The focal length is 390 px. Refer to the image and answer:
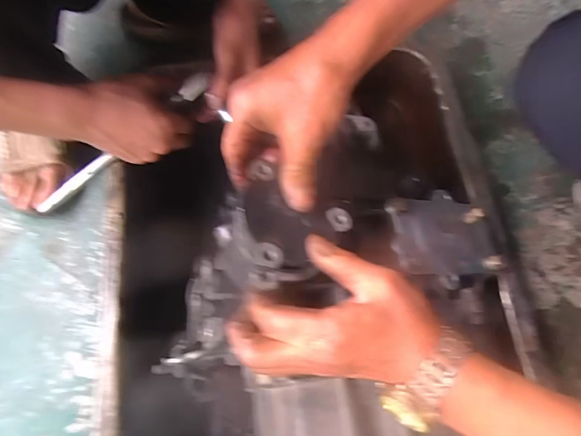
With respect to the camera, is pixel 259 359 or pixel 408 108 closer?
pixel 259 359

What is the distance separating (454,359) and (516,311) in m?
0.22

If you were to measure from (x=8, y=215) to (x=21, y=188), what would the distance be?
49mm

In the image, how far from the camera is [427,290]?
364mm

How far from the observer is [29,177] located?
1.745 feet

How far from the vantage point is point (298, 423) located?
29.2 centimetres

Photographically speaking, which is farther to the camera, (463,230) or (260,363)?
(463,230)

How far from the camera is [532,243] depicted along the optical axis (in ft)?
1.81

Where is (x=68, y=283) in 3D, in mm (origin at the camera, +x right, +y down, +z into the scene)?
(-288, 85, 511)

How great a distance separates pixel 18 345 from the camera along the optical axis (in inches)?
19.02

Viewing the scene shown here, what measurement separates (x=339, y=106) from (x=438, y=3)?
9.7 cm

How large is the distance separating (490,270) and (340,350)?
0.722 ft

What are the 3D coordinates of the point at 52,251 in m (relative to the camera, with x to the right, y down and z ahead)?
(-0.319, 0.045, 0.529)

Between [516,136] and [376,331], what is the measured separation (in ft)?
1.69

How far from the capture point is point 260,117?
0.28 meters

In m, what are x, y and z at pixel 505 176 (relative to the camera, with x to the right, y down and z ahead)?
(0.323, -0.062, 0.591)

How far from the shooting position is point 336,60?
0.26m

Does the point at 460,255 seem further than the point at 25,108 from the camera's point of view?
Yes

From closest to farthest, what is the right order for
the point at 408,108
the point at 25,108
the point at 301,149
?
the point at 301,149 → the point at 25,108 → the point at 408,108

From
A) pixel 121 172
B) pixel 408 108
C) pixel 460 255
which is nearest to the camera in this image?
pixel 460 255

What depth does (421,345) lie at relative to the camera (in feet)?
0.81

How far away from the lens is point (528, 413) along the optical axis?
22.8 centimetres

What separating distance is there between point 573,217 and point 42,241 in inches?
29.20
